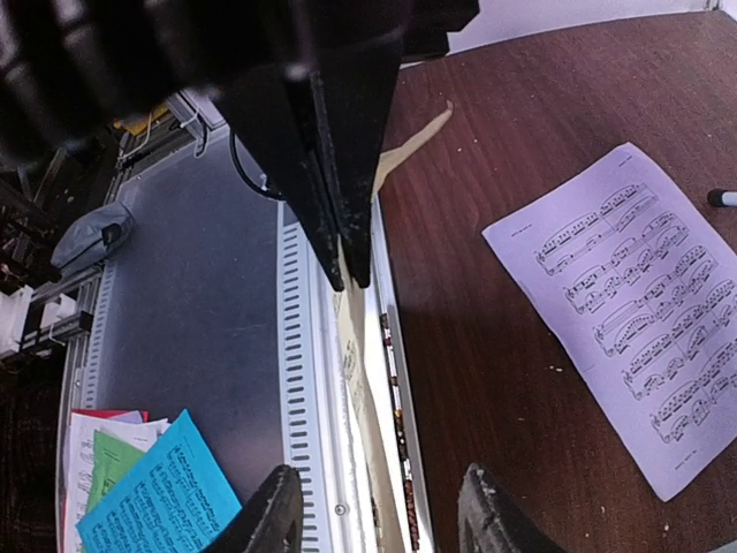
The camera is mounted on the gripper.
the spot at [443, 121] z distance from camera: 45.2 cm
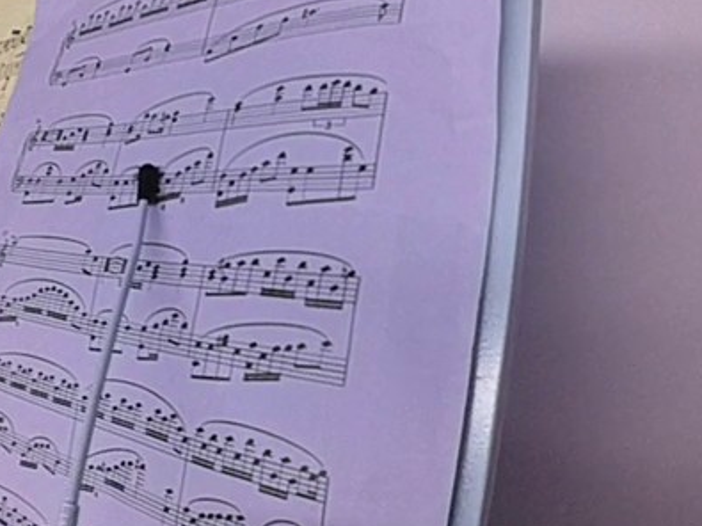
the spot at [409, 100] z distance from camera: 14.0 cm
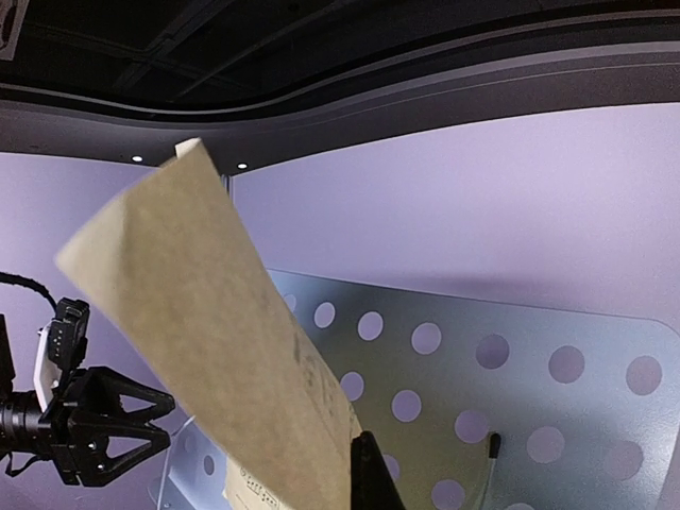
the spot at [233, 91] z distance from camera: 291.2 cm
